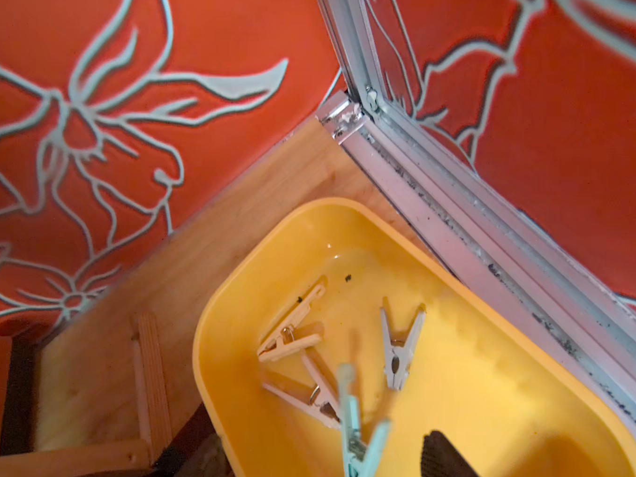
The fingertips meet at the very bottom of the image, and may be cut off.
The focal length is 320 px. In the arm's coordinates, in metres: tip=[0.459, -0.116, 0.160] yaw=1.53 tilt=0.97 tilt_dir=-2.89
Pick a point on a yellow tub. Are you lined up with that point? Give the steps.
Yellow tub: at (519, 410)
Going straight down, the gripper lands at: (409, 442)
Error right in the picture ≈ 0.068 m
Error up in the picture ≈ 0.017 m
Picture right, in the arm's axes = (cos(yaw), sin(yaw)) = (cos(1.53), sin(1.53)) = (0.041, 0.999)
Picture up, in the arm's axes = (-sin(yaw), cos(yaw)) = (-0.999, 0.041)
Move = error right × picture right + error up × picture up = 0.068 × (0.041, 0.999) + 0.017 × (-0.999, 0.041) = (-0.014, 0.069) m
Goal = tip + move = (0.459, -0.116) + (-0.014, 0.069) = (0.445, -0.047) m
Distance to move = √((-0.014)² + 0.069²) = 0.070 m
Lined up (within 0.02 m)? 0.070 ≥ 0.02, so no
